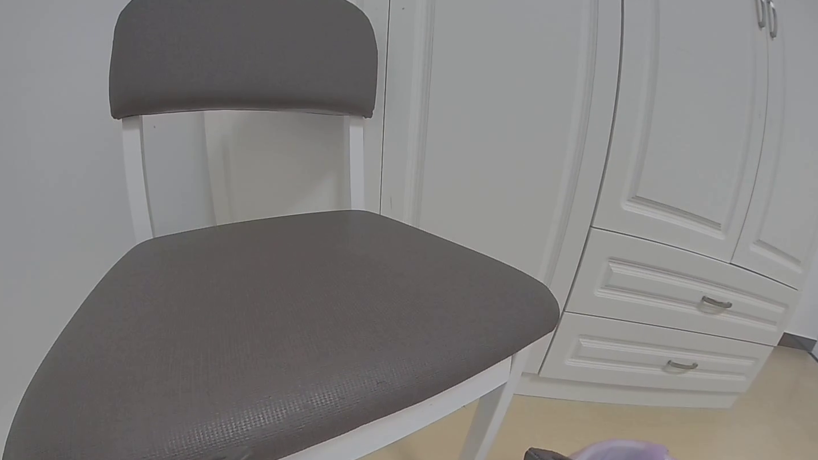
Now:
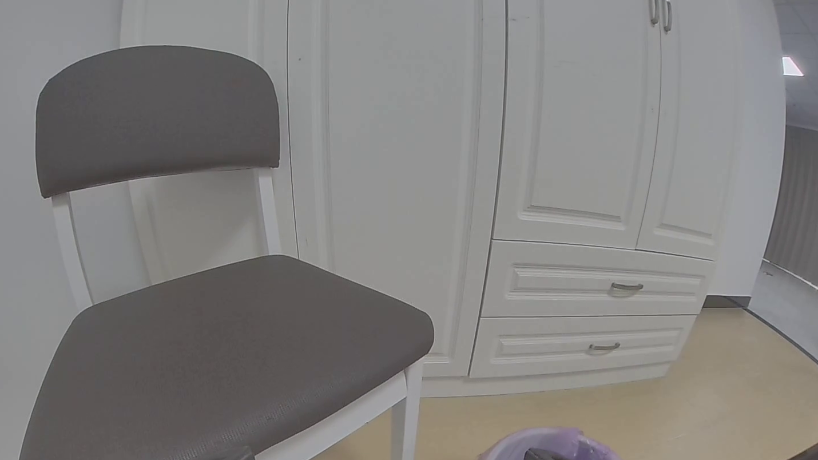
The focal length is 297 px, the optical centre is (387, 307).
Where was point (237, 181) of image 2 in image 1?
[324, 129]
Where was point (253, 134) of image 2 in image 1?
[349, 77]
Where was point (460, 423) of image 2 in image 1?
[522, 423]
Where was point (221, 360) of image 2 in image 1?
[308, 304]
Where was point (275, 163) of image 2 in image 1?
[368, 113]
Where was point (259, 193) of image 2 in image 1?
[348, 143]
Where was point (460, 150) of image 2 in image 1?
[569, 124]
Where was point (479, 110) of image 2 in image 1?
[592, 84]
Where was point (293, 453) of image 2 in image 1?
[380, 434]
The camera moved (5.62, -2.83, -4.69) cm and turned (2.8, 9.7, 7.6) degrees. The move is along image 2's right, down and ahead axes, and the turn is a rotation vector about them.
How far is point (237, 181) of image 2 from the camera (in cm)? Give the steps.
In image 1: (324, 129)
Lens distortion: too large to triangulate
Estimated depth ≈ 51.3 cm
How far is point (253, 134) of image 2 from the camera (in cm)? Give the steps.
In image 1: (349, 77)
Lens distortion: too large to triangulate
Estimated depth ≈ 42.4 cm
